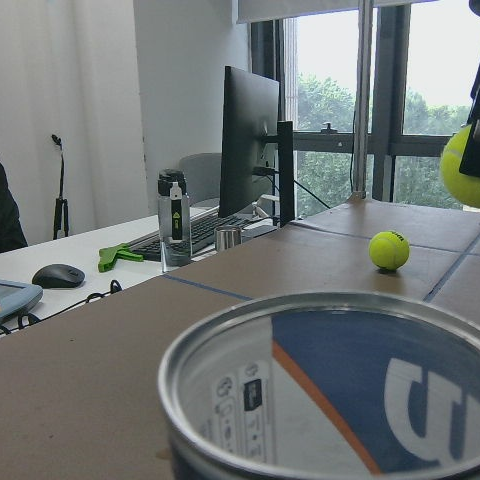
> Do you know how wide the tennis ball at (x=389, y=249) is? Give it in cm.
6.5cm
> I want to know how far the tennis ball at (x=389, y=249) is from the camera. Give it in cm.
76.1cm
